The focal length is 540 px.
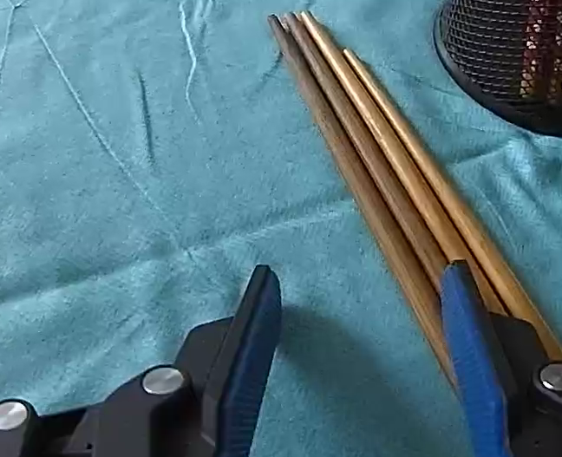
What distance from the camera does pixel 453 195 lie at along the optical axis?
144 millimetres

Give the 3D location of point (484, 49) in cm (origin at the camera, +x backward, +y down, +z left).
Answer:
(-15.5, -5.6, -6.5)

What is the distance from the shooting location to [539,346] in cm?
8.8

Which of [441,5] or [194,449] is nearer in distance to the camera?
[194,449]

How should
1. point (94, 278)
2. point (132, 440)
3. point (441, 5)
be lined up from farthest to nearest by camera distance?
1. point (441, 5)
2. point (94, 278)
3. point (132, 440)

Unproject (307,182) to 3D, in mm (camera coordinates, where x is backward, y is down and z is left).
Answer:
(-150, -13, -7)

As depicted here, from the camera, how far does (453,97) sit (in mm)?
167

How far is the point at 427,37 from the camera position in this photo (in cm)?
18.1

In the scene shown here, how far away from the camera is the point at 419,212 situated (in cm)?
14.3

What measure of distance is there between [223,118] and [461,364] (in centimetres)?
10.2

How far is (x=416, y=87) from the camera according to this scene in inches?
6.63

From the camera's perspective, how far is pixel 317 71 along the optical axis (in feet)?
0.555

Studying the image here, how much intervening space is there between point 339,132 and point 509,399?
0.101 metres

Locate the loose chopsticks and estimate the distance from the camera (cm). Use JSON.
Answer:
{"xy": [397, 164], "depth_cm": 14.9}

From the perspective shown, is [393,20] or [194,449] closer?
[194,449]

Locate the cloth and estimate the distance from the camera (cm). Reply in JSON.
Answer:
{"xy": [51, 119], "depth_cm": 15.9}

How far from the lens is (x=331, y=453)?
4.54 inches

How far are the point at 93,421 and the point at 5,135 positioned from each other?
0.110m

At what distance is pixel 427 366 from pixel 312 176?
6.1 cm
